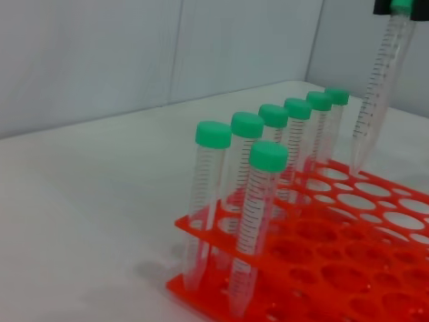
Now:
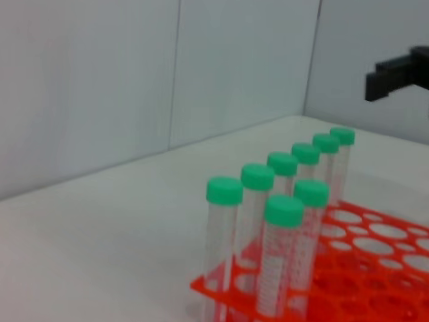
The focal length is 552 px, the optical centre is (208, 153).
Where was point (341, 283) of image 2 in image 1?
[320, 232]
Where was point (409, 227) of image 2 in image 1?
[393, 188]
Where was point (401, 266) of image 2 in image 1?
[380, 221]
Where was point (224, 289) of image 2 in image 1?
[207, 228]
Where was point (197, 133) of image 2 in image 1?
[197, 90]
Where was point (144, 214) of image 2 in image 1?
[138, 162]
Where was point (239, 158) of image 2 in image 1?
hidden
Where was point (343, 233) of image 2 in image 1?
[328, 188]
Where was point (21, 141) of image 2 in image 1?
[21, 83]
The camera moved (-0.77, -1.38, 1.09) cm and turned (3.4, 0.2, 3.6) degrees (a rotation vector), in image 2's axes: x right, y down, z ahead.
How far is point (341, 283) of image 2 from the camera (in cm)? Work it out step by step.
Match in image 1: (320, 232)
Lens distortion: small
With the camera's turn undone = (320, 232) rotated by (-3.4, -0.2, -3.6) degrees = (325, 258)
Parallax in y = 258 - 283 = -25 px
Pixels from centre = 258 - 153 = 105 px
Depth = (focal length * move down - pixels from centre * move ahead) / parallax = (552 * (-1.38) - 105 * 1.09) / (-25) = (-761.76 - 114.45) / (-25) = -876.21 / (-25) = 35.0 cm
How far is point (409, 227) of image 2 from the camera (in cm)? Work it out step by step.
Match in image 1: (393, 188)
Lens distortion: small
With the camera's turn undone = (393, 188) rotated by (-3.4, -0.2, -3.6) degrees = (395, 209)
Parallax in y = 209 - 227 = -18 px
Pixels from centre = 209 - 153 = 56 px
Depth = (focal length * move down - pixels from centre * move ahead) / parallax = (552 * (-1.38) - 56 * 1.09) / (-18) = (-761.76 - 61.04) / (-18) = -822.8 / (-18) = 45.7 cm
